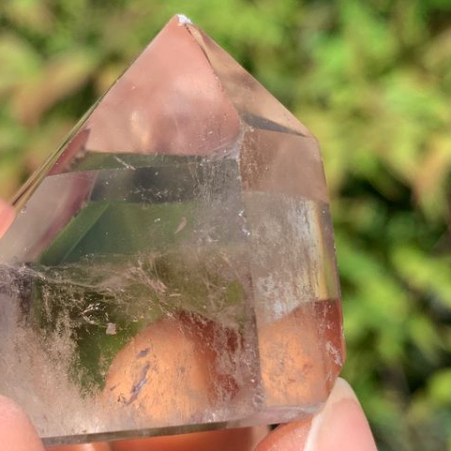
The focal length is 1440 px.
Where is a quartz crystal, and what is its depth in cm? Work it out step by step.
Position in the image: (165, 261)
Opposite edges: (76, 438), (258, 83)
Span in the image = √((258 - 76)² + (438 - 83)²) = 399 px
Real span ≈ 2.8 cm
Distance from the camera = focal length × real span / span in the image = 1440 × 2.8 / 399 = 10.1 cm
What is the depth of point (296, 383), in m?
0.10
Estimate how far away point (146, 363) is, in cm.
10.0
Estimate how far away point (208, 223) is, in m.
0.10
